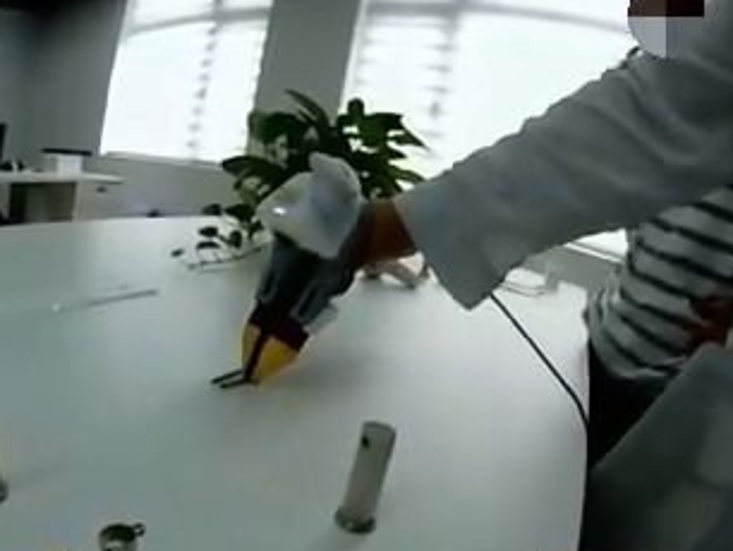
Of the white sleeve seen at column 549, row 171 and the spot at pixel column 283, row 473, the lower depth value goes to the spot at pixel column 283, row 473.
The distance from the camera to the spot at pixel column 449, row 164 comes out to 105.9 inches.
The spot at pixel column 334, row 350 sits 22.8 inches from the camera.
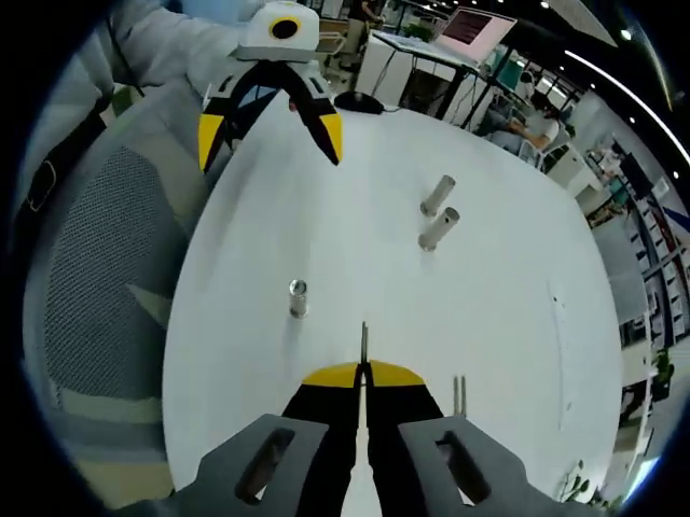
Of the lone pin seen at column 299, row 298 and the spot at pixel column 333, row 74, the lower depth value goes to the lone pin seen at column 299, row 298.
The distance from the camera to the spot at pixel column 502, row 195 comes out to 15.8 inches.
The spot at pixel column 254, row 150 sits 11.8 inches from the camera.
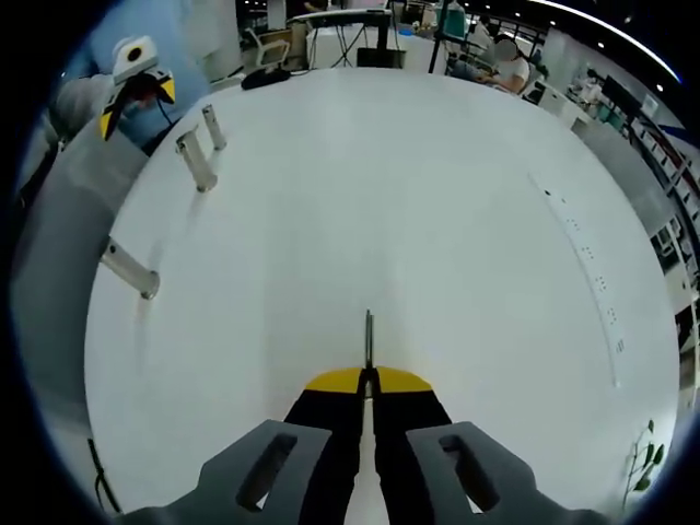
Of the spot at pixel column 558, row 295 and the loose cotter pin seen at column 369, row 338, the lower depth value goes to the loose cotter pin seen at column 369, row 338.
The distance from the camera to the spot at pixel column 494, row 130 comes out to 11.5 inches.
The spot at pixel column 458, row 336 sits 5.5 inches from the camera.
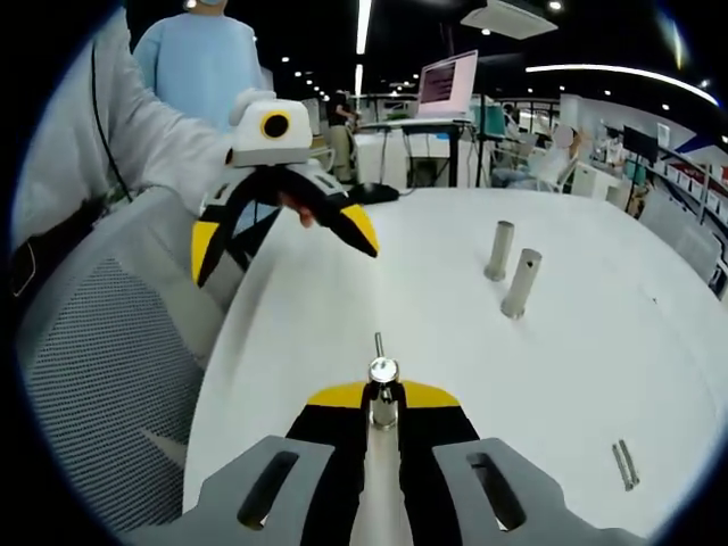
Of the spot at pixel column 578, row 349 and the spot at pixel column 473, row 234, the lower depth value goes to the spot at pixel column 578, row 349.
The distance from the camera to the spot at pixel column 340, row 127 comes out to 109.9 inches.
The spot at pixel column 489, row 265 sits 9.9 inches from the camera.
